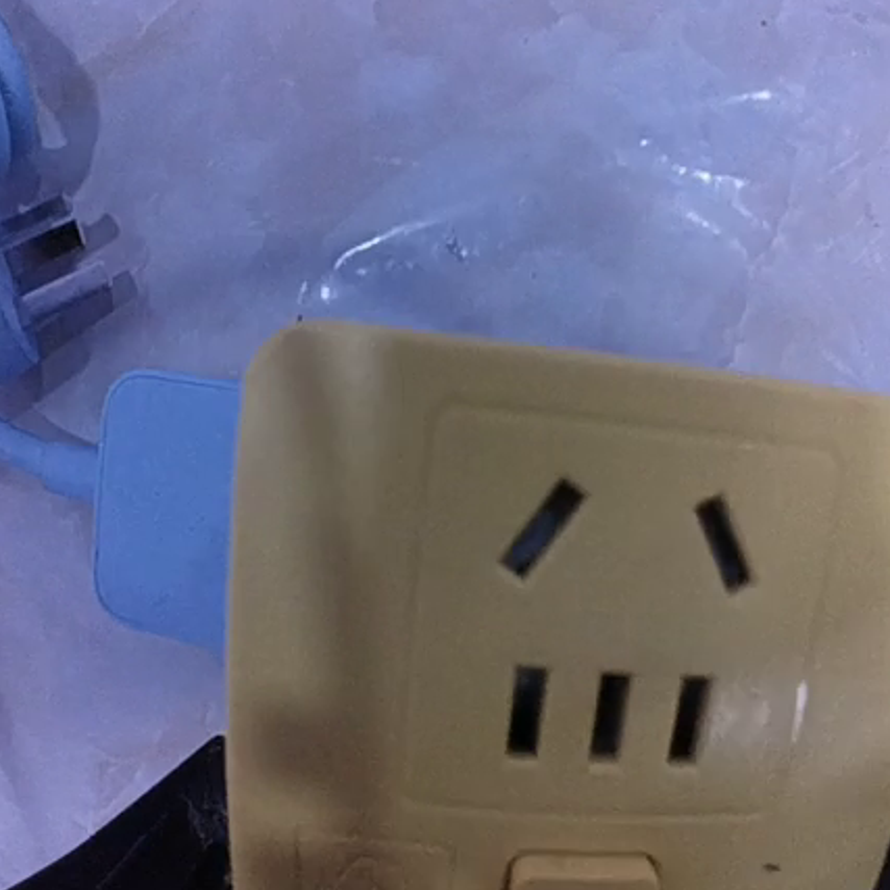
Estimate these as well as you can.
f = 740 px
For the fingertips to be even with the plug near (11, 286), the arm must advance 44mm.
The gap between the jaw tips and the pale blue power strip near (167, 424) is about 79mm.
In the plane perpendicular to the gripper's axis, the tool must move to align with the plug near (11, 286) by 97mm left and 61mm up.
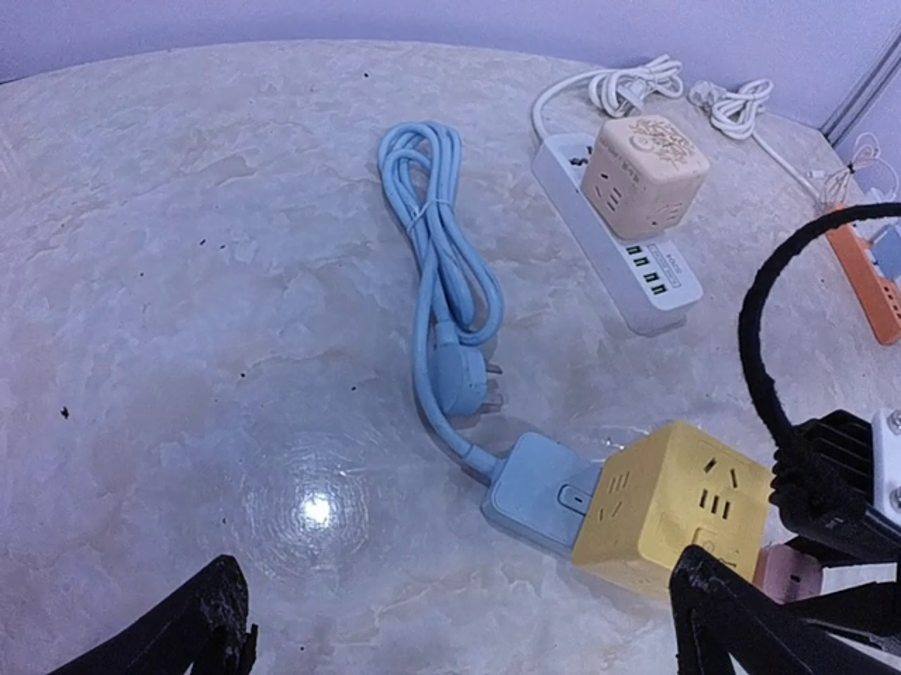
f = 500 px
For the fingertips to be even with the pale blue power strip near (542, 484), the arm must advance 107mm.
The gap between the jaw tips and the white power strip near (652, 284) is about 248mm.
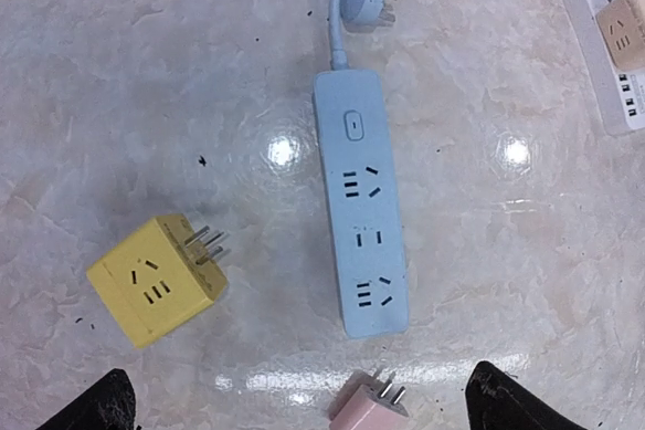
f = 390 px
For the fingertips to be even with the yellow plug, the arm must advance 104mm.
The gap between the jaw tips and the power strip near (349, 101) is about 187mm.
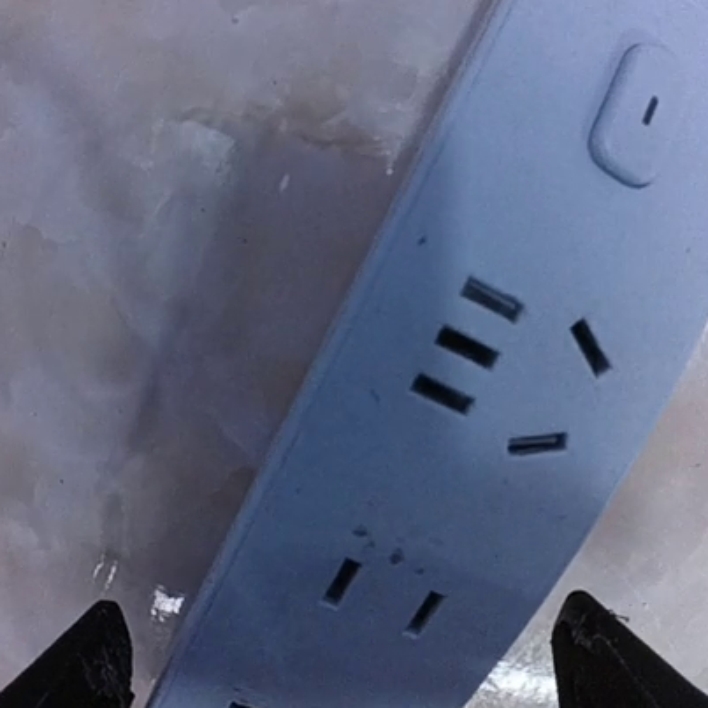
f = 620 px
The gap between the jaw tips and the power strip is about 56mm.
